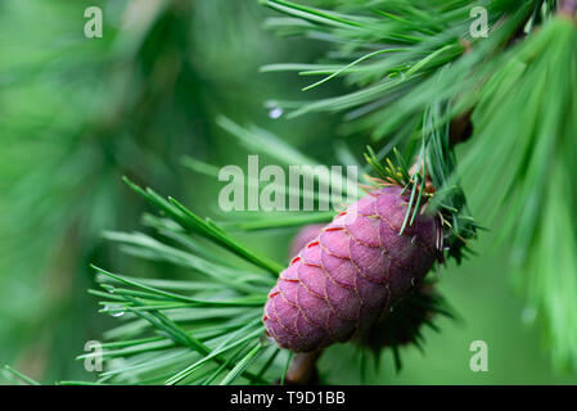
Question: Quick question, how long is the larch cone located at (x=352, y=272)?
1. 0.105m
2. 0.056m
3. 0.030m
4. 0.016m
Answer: 3

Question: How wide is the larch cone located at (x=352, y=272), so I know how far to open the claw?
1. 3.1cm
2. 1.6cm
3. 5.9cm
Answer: 2

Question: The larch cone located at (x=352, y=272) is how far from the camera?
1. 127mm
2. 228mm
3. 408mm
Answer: 1

